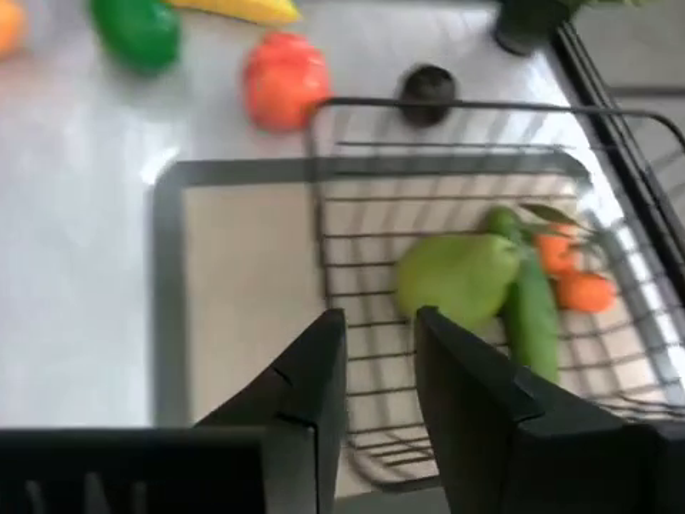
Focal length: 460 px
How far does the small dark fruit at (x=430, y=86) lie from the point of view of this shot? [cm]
Somewhere near 41.3cm.

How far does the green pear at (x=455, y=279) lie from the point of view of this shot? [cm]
Somewhere near 31.1cm.

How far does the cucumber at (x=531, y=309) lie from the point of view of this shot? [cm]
Somewhere near 34.9cm.

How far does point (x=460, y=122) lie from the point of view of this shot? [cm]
Somewhere near 47.1cm.

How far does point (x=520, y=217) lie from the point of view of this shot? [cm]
Somewhere near 39.4cm.

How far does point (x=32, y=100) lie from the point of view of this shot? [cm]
Somewhere near 38.5cm.

